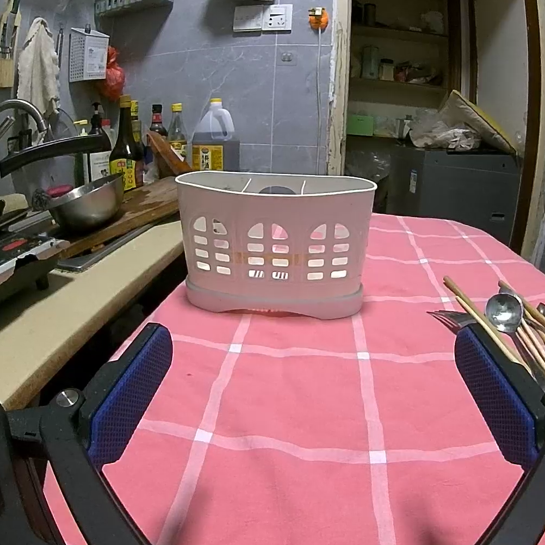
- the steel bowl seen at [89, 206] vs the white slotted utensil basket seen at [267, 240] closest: The white slotted utensil basket.
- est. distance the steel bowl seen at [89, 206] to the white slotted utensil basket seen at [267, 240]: 35.9 cm.
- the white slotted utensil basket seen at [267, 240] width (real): 17.7 cm.
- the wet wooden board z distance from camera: 59.2 cm.
